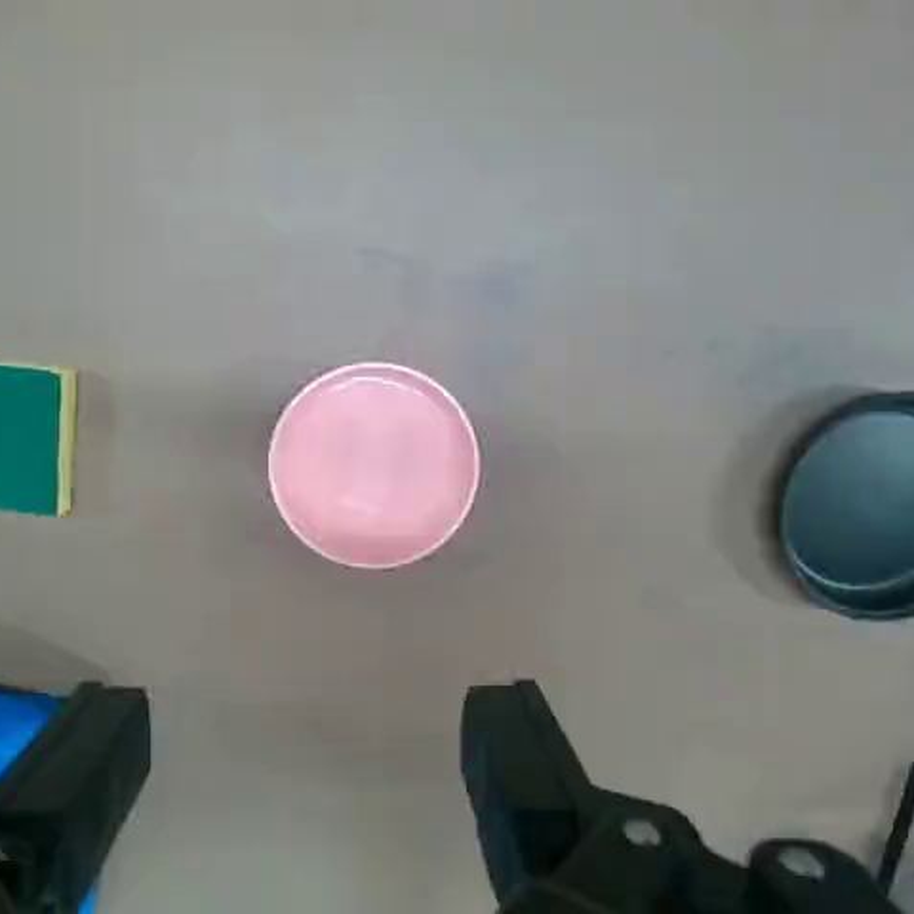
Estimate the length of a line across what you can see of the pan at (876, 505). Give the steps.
Physical span ≈ 16.2 cm
Edges: (868, 395), (868, 619)
Span in pixels = 619 - 395 = 224 px
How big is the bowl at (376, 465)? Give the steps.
Physical span ≈ 13.6 cm
Edges: (299, 391), (447, 539)
Span in pixels = √((447 - 299)² + (539 - 391)²) = 209 px
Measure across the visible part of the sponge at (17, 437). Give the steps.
Physical span ≈ 10.3 cm
Edges: (17, 364), (17, 513)
Span in pixels = 513 - 364 = 149 px
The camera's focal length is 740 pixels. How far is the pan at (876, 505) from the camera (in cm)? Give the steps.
Depth = focal length · physical span / span in pixels = 740 · 16.2 / 224 = 53.5 cm
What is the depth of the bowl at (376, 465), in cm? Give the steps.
Depth = focal length · physical span / span in pixels = 740 · 13.6 / 209 = 48.2 cm
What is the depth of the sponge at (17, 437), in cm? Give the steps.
Depth = focal length · physical span / span in pixels = 740 · 10.3 / 149 = 51.2 cm
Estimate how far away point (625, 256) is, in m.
0.496
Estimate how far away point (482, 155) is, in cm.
48.3
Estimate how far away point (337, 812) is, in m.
0.586
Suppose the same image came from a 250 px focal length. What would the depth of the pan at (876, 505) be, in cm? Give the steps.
Depth = focal length · physical span / span in pixels = 250 · 16.2 / 224 = 18.1 cm
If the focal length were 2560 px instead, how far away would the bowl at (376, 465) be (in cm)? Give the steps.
Depth = focal length · physical span / span in pixels = 2560 · 13.6 / 209 = 166.6 cm
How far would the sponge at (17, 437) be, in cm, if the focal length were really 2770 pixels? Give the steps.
Depth = focal length · physical span / span in pixels = 2770 · 10.3 / 149 = 191.5 cm
